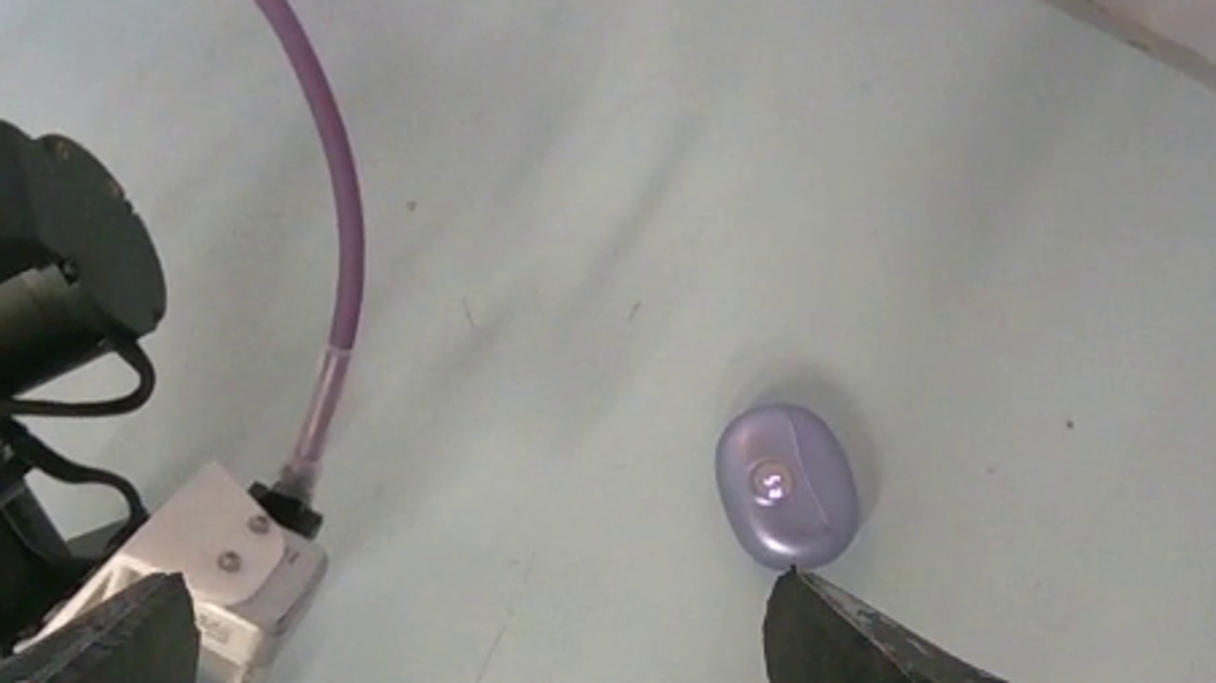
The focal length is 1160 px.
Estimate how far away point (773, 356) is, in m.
0.467
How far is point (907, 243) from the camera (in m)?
0.483
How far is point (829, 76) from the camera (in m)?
0.512
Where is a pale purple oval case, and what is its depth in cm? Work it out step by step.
Position in the image: (789, 485)
Endpoints: (722, 504), (851, 467)
Span in the image = sqrt((851 - 722)^2 + (504 - 467)^2) = 134 px
Physical span ≈ 4.9 cm
Distance = focal length * physical span / span in the image = 1160 * 4.9 / 134 = 42.4 cm
